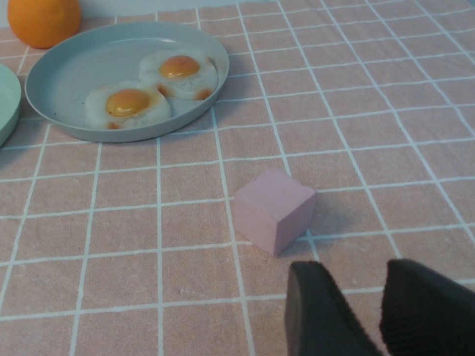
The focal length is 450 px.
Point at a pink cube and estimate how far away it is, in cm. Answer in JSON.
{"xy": [273, 210], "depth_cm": 25.2}
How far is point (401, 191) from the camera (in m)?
0.300
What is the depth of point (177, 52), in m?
0.450
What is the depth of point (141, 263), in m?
0.278
